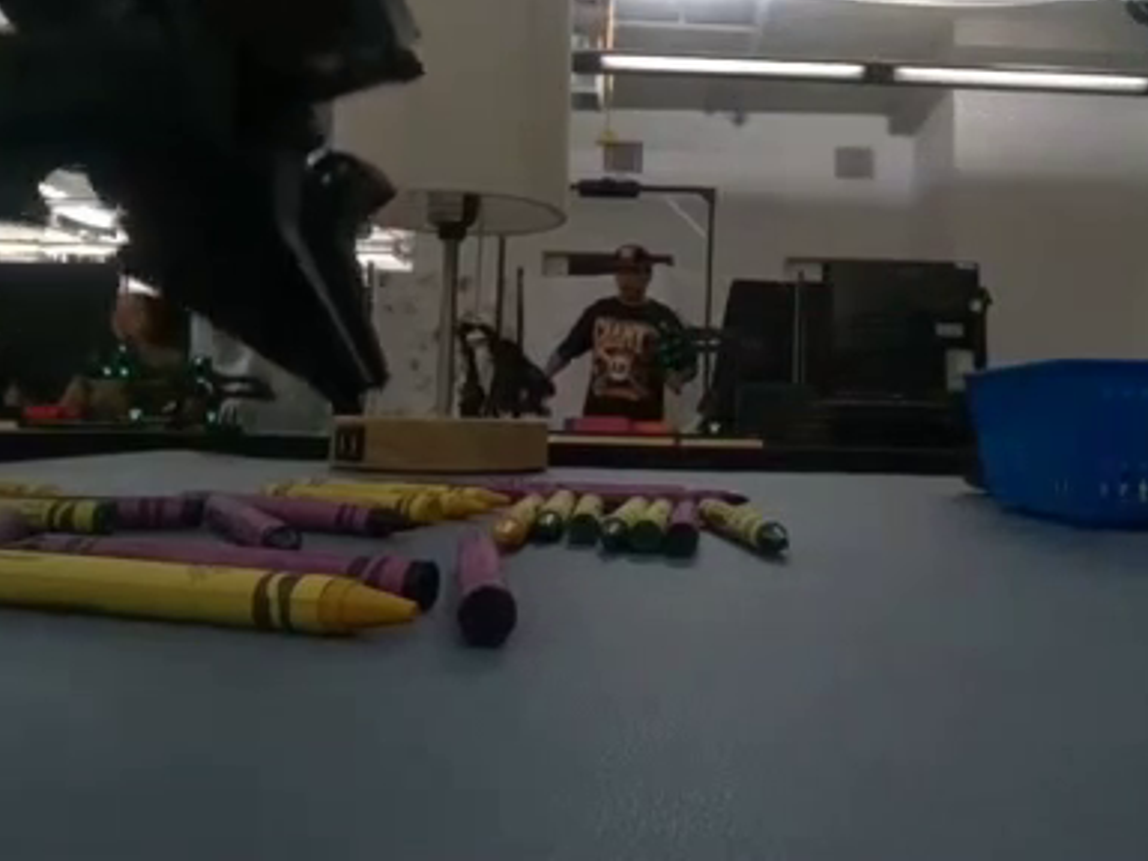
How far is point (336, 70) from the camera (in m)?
0.328
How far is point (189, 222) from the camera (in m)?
0.290
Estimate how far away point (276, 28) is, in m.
0.303
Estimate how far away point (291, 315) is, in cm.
30.2
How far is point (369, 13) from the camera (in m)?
0.305
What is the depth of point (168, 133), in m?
0.293
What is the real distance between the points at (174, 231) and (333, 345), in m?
0.056
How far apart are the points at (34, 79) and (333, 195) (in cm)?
11.5
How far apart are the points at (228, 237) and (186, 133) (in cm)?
3.5
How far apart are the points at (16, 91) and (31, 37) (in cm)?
9.4
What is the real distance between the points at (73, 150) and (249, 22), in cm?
8.2
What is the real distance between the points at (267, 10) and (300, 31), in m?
0.012
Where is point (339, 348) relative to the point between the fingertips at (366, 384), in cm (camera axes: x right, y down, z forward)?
-0.3, -1.2, -1.7
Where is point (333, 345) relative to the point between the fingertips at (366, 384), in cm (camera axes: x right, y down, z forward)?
-0.4, -1.3, -1.8
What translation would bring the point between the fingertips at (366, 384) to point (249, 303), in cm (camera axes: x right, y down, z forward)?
-2.9, -2.6, -2.2
